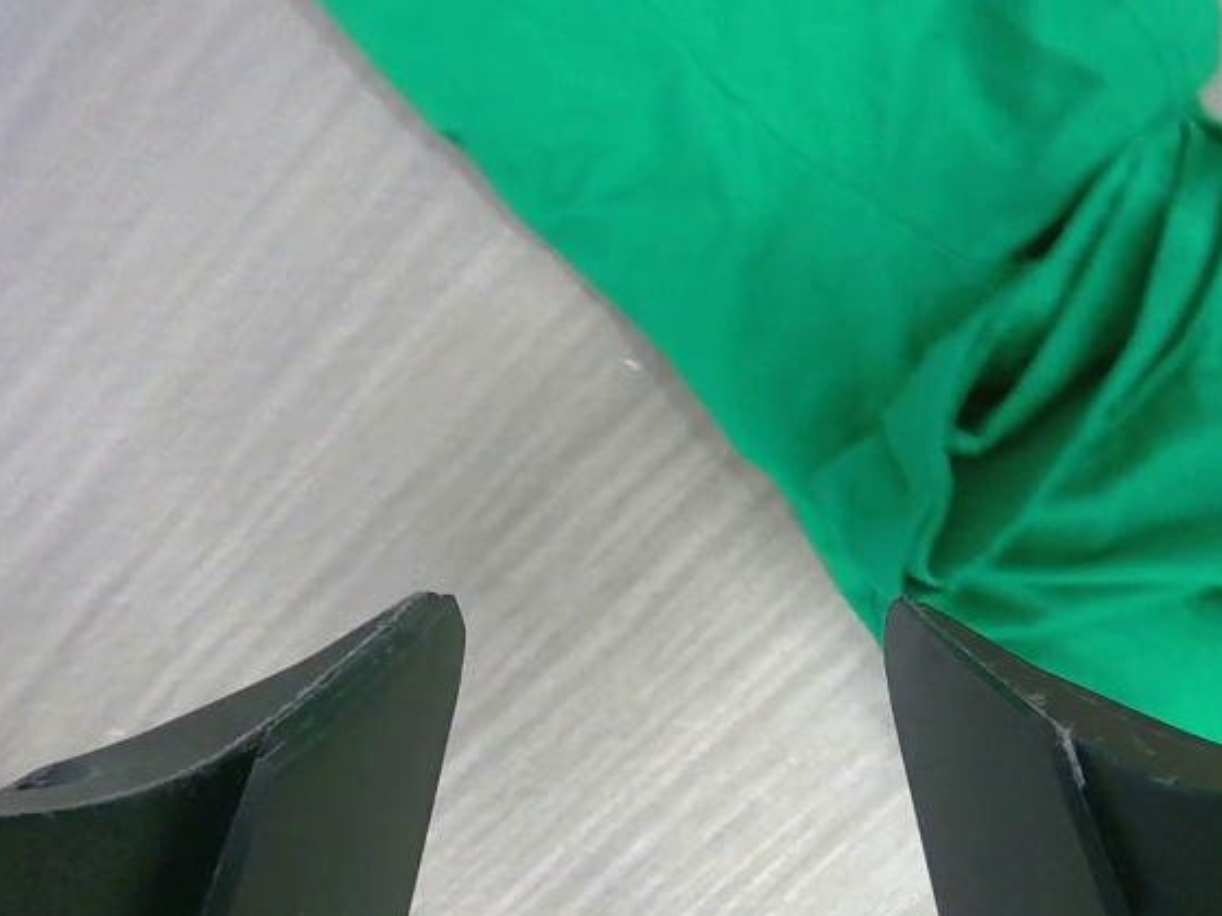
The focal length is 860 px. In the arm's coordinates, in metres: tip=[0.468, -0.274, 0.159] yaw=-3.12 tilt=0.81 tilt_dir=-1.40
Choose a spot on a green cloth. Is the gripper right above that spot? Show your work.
Green cloth: at (938, 232)
Going straight down, the gripper lands at: (737, 534)
Error right in the picture: about 0.060 m
Error up in the picture: about 0.092 m
Picture right, in the arm's axes = (cos(yaw), sin(yaw)) = (cos(-3.12), sin(-3.12)) = (-1.000, -0.022)
Picture up, in the arm's axes = (-sin(yaw), cos(yaw)) = (0.022, -1.000)
Move = error right * picture right + error up * picture up = 0.060 * (-1.000, -0.022) + 0.092 * (0.022, -1.000) = (-0.058, -0.093) m
Goal = tip + move = (0.468, -0.274) + (-0.058, -0.093) = (0.410, -0.367) m
Distance to move = sqrt((-0.058)^2 + (-0.093)^2) = 0.110 m
Lined up (within 0.02 m)? 0.110 >= 0.02, so no
